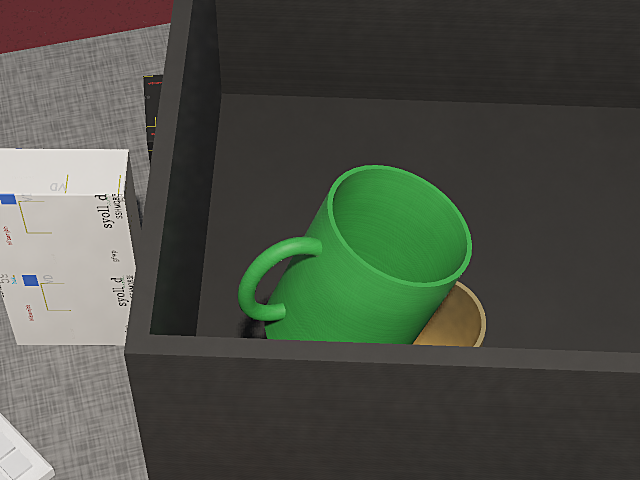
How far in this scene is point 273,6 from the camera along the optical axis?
1077mm

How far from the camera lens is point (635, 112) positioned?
1.153 m

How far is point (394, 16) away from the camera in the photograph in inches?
42.56

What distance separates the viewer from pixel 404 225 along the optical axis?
85.7cm

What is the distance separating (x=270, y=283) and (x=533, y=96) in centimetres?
28.1

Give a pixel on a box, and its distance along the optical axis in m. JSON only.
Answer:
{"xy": [68, 244], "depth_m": 0.915}

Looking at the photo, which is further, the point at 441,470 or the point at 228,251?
the point at 228,251

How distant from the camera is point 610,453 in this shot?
32.61 inches

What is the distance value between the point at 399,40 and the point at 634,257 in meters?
0.250

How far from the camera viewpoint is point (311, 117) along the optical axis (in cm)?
114.6

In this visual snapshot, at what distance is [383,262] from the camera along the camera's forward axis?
88.3 centimetres

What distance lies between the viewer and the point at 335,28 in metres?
1.094

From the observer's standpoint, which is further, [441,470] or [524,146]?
[524,146]

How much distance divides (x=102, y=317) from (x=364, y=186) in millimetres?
252

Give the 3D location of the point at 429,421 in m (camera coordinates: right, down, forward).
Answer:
(0.063, 0.105, 0.805)

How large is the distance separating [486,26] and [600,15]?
0.287ft

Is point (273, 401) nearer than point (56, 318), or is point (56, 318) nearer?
point (273, 401)

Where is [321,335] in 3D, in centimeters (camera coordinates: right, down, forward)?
(0.1, 5.6, 81.6)
